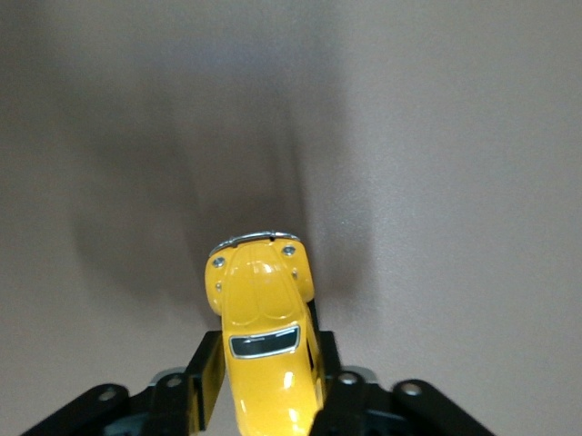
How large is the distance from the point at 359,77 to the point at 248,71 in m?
0.047

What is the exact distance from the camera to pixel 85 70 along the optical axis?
5.82 inches

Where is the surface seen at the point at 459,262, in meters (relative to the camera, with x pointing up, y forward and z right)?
(-0.020, 0.163, 0.077)

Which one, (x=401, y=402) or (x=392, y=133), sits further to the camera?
(x=392, y=133)

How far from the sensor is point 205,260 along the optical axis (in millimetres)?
162

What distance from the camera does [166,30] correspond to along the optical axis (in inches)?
5.73

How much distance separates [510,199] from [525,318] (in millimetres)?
59

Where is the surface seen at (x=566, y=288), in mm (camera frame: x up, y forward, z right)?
(-33, 165, 129)

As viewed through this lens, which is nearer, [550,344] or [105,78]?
[105,78]

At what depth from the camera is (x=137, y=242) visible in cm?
16.0

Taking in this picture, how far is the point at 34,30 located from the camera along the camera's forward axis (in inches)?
5.71

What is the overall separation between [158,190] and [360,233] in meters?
0.093

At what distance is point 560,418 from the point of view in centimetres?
17.6

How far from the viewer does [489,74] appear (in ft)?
0.489

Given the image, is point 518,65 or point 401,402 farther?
point 518,65

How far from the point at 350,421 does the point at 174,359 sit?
0.111 meters

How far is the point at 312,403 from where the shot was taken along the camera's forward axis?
134 mm
